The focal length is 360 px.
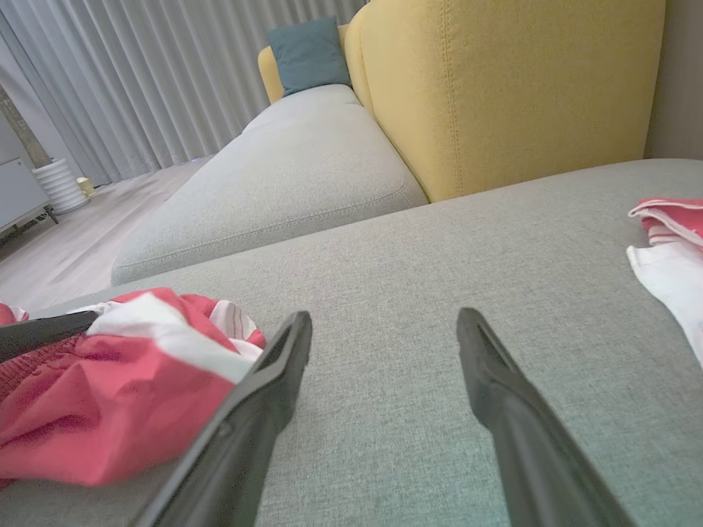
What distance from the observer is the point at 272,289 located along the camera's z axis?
30.0 centimetres

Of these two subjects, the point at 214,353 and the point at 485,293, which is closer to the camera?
the point at 214,353

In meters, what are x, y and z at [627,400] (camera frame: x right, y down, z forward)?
(0.122, 0.060, 0.144)

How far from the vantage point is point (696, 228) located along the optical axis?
0.20 m

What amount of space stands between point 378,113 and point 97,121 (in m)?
3.38

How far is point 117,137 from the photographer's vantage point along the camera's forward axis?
3546mm

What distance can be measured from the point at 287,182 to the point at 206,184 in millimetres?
238

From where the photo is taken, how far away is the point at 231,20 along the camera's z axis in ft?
10.53

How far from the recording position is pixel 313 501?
0.14 m

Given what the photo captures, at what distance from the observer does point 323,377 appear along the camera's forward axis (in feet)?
0.66

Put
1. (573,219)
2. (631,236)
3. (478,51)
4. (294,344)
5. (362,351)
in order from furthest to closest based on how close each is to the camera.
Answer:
(478,51)
(573,219)
(631,236)
(362,351)
(294,344)

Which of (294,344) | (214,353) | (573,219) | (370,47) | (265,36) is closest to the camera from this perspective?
(294,344)

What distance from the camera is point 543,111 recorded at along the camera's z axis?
0.46 m

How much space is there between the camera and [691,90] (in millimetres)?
423

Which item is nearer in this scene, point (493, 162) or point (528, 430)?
point (528, 430)

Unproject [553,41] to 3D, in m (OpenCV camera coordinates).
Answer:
(0.237, -0.262, 0.421)

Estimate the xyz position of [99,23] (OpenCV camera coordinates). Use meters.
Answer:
(-2.045, -1.957, 3.141)

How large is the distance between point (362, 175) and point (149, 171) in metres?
3.72

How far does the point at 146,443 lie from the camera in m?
0.16

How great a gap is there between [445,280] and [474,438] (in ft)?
0.39

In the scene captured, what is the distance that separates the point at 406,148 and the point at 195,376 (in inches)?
26.93

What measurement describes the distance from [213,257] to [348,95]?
1513 millimetres

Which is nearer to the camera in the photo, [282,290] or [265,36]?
[282,290]
